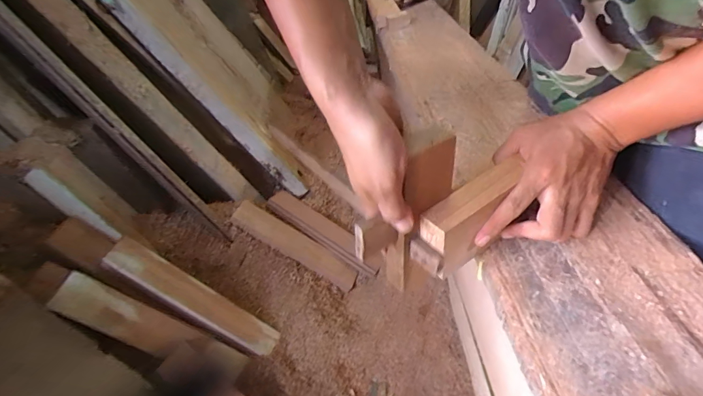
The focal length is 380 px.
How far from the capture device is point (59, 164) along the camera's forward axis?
0.786m

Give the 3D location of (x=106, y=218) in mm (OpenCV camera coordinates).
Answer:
(-520, 44, 805)

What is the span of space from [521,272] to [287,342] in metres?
0.657

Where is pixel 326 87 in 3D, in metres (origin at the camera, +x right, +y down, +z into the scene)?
(-0.020, -0.088, 0.302)

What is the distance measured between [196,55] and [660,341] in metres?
1.242

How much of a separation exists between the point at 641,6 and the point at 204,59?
3.918 ft

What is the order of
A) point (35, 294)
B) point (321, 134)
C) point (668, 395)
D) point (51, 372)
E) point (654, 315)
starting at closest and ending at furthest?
point (668, 395), point (654, 315), point (51, 372), point (35, 294), point (321, 134)

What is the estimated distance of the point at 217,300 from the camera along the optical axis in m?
0.874

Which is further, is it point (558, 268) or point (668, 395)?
point (558, 268)

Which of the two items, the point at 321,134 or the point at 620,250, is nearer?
the point at 620,250

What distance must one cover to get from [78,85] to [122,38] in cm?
20.5

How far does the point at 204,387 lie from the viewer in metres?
0.748

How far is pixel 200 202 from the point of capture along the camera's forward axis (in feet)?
3.212

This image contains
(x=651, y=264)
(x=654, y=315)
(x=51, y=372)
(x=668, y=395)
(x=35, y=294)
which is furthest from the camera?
(x=35, y=294)

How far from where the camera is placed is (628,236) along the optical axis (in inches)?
16.04

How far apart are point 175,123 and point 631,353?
1008 mm

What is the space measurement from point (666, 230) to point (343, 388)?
69.7cm

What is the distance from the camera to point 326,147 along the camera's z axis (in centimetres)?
150.8

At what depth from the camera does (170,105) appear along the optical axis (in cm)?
97.4

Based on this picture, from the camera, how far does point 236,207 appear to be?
1051mm

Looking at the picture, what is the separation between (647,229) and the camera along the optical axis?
405 mm

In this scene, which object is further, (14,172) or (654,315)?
(14,172)

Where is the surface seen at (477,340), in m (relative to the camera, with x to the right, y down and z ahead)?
(0.248, 0.281, 0.747)
